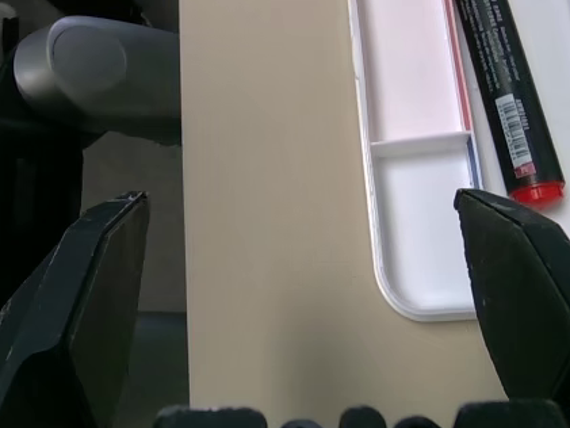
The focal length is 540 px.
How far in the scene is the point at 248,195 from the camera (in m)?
0.22

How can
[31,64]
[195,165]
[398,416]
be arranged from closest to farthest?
1. [398,416]
2. [195,165]
3. [31,64]

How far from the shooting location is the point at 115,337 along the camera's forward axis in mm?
97

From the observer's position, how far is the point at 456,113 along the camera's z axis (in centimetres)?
20.3

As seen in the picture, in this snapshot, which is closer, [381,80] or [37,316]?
[37,316]

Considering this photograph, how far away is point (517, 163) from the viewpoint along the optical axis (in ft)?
0.60

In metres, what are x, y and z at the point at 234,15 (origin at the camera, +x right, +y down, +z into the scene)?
(-0.023, -0.090, 0.237)

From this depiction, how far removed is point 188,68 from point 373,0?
0.09 metres

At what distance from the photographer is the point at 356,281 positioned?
0.20 meters

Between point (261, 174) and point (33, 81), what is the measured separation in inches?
9.95

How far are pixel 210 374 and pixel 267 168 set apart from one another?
0.08 meters

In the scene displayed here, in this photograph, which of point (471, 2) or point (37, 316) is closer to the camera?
point (37, 316)

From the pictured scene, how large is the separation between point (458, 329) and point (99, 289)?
137 mm

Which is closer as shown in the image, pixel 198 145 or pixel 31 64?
pixel 198 145

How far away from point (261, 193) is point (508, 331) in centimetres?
13.1

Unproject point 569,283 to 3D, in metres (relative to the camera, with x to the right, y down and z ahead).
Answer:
(0.044, 0.011, 0.085)

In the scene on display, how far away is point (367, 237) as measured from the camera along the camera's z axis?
0.20 m

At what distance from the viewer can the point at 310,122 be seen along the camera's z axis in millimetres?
218

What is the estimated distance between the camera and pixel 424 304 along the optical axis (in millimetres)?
190

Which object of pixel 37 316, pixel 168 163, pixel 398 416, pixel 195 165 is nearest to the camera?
pixel 37 316

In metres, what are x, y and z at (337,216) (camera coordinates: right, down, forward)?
(0.020, 0.001, 0.206)

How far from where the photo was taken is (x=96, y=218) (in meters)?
0.10

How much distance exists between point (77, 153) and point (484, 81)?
319 millimetres
